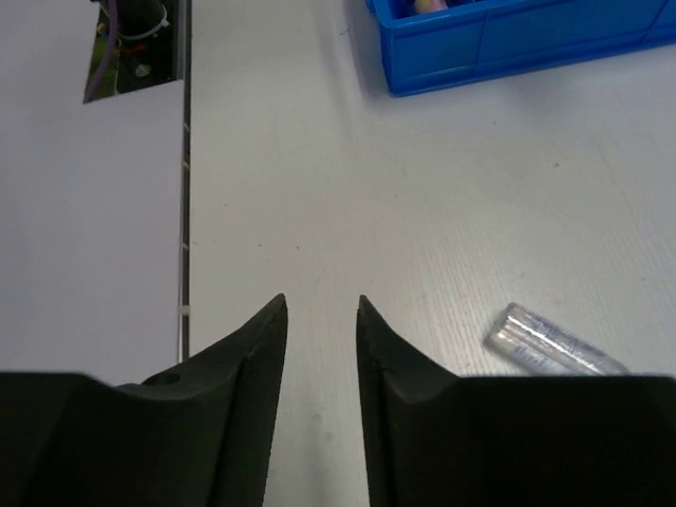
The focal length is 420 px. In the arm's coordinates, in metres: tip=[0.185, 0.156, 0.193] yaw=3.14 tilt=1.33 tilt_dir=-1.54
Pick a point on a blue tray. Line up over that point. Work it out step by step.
Blue tray: pixel (484, 39)
Where the gripper would land: (360, 384)
Offset right in the image ≈ 0.122 m
Offset up in the image ≈ 0.288 m
Image right, in the arm's axes = (cos(yaw), sin(yaw)) = (cos(3.14), sin(3.14)) = (-1.000, 0.002)
Image up, in the arm's axes = (-sin(yaw), cos(yaw)) = (-0.002, -1.000)
Move = offset right × image right + offset up × image up = 0.122 × (-1.000, 0.002) + 0.288 × (-0.002, -1.000) = (-0.123, -0.288) m
New position = tip + move = (0.185, 0.156) + (-0.123, -0.288) = (0.062, -0.132) m
Distance to move = √((-0.123)² + (-0.288)²) = 0.313 m
Lined up before the move (within 0.02 m)? 0.313 ≥ 0.02, so no
